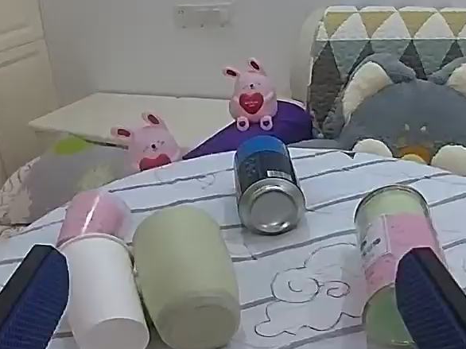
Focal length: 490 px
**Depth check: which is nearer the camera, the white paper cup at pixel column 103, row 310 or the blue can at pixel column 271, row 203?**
white paper cup

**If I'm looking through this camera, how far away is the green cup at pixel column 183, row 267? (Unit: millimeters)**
338

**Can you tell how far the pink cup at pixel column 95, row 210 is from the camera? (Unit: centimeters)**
45.1

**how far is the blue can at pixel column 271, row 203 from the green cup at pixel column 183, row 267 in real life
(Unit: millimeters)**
144

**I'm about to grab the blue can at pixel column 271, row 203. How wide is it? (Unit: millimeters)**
58

